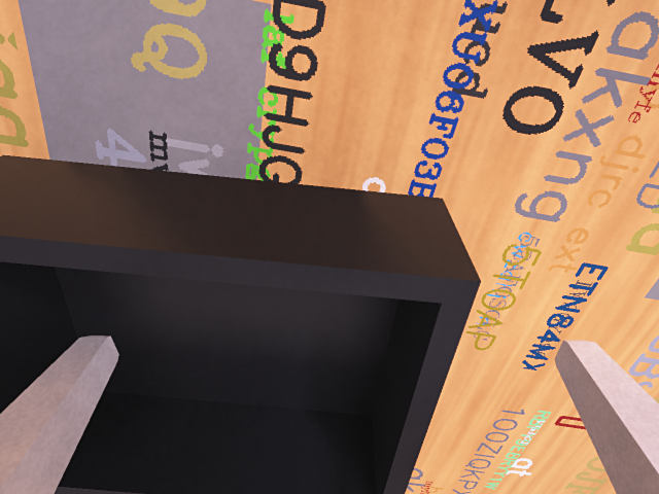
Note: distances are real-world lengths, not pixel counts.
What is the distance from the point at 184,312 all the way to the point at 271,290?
0.107ft

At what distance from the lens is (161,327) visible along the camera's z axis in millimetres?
146

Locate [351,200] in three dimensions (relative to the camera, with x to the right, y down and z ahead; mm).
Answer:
(6, -13, 112)

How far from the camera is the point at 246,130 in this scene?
0.111 meters

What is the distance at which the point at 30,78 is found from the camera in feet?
0.346

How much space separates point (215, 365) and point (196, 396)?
21 mm

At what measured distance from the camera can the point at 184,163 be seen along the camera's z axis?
116 mm

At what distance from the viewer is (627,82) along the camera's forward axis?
0.331 ft

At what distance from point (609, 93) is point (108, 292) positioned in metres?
0.159

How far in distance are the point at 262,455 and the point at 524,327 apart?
0.105 meters

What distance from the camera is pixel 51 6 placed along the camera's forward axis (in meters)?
0.097

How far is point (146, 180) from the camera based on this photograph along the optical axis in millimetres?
111

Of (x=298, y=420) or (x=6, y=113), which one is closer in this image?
(x=6, y=113)

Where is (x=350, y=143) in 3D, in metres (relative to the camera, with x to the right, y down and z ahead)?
(0.006, -0.028, 0.112)

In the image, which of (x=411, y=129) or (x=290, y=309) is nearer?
(x=411, y=129)

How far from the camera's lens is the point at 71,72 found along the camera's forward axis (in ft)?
0.342

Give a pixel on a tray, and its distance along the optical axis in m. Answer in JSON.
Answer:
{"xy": [230, 347], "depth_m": 0.150}
